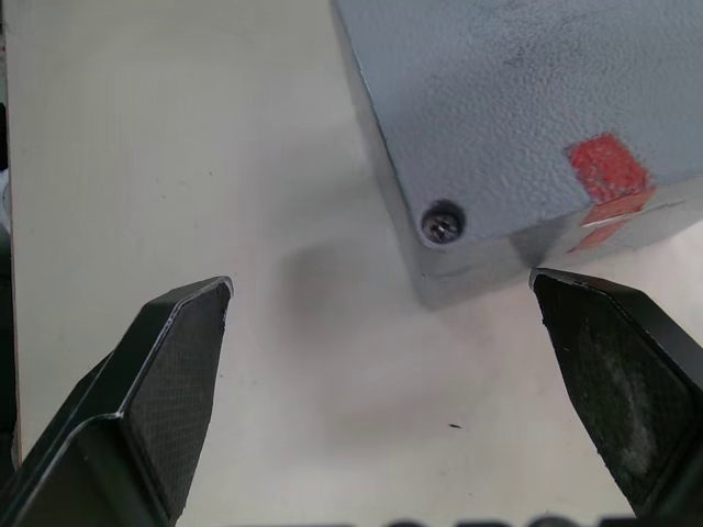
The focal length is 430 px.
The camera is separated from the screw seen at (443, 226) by 2.9 inches.
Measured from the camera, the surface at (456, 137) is 3.0 inches away.
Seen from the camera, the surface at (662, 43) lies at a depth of 3.0 inches.
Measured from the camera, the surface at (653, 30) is 3.1 inches away.
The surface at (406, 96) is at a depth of 3.2 inches.
